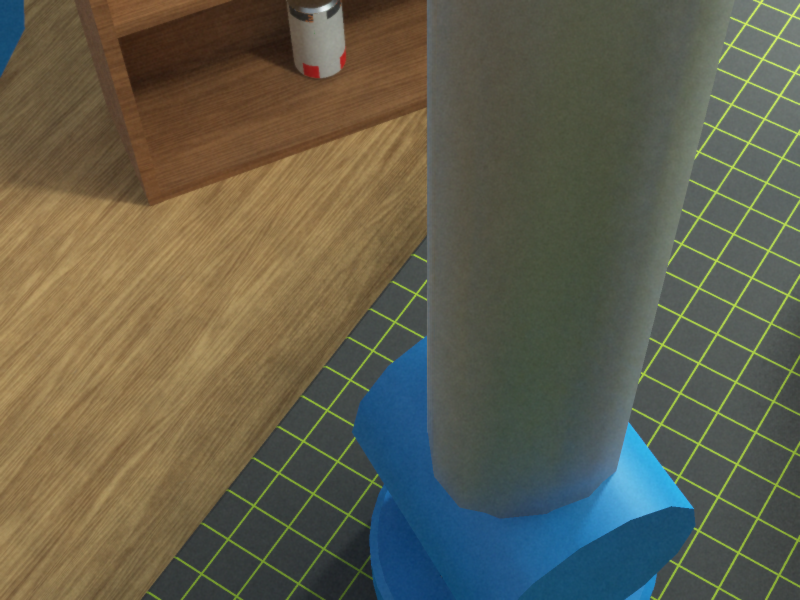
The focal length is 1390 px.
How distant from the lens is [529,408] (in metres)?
0.479

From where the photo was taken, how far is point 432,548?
58.8cm

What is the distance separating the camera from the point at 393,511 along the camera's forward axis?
2.208 feet

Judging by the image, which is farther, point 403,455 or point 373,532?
point 373,532

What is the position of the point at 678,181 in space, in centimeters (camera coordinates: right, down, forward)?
(7.9, -3.4, 39.7)

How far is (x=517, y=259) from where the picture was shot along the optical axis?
0.408 meters

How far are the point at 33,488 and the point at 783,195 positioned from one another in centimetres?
93.8

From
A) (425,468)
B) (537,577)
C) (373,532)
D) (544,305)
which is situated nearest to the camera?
(544,305)

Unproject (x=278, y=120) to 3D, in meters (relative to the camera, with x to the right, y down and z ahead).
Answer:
(-0.150, -0.222, 1.722)

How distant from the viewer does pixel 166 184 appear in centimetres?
167.2

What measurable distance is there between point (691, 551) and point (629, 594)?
80 mm

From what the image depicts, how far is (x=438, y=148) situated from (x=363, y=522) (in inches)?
13.65

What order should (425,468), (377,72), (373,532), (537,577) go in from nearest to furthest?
1. (537,577)
2. (425,468)
3. (373,532)
4. (377,72)

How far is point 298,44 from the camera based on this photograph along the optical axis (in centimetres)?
171.3

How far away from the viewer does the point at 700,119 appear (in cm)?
38.0

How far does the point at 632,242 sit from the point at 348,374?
0.368m

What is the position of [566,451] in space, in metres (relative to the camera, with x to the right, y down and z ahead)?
(0.061, 0.055, 0.507)

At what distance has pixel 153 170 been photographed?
64.09 inches

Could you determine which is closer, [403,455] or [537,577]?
[537,577]

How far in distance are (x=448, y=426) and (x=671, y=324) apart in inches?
10.90

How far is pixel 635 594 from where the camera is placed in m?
0.647

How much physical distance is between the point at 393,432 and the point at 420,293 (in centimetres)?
19.9

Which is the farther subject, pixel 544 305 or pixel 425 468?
pixel 425 468
